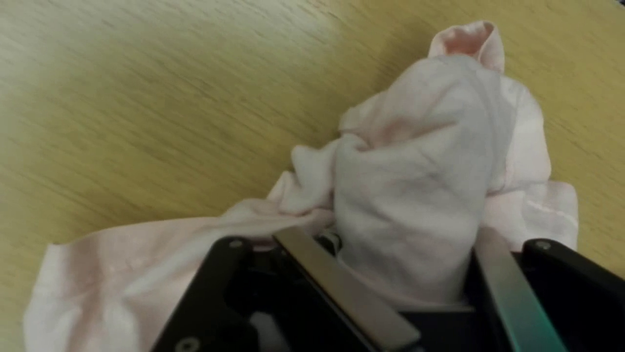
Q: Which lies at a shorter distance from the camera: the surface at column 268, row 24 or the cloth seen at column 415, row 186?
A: the cloth seen at column 415, row 186
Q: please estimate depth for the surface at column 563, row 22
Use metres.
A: ~0.185 m
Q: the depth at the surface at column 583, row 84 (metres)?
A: ~0.188 m
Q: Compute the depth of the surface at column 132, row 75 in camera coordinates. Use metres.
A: ~0.152 m
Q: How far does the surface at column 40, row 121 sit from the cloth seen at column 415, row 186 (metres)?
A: ~0.149 m
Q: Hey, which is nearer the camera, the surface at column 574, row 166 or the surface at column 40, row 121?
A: the surface at column 40, row 121
